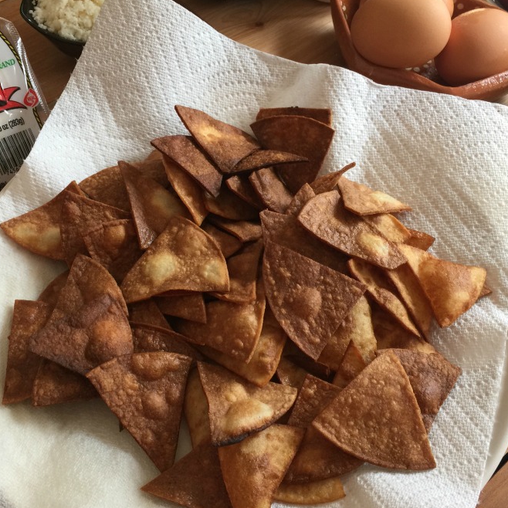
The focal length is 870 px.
### dist the triangular tortilla chip at pixel (379, 418) to the pile of tortilla chips at pixel (241, 314)? Use a full sentence.
The estimated distance from the pile of tortilla chips at pixel (241, 314) to the triangular tortilla chip at pixel (379, 418) is 3.2 inches.

### So how far away from us is the brown egg at pixel (480, 46) in this picture? Use a full sentence.
The brown egg at pixel (480, 46) is at a depth of 21.0 inches.

### what is distance of the pile of tortilla chips to the camera
Use a full sentence.
The pile of tortilla chips is at a depth of 16.4 inches.

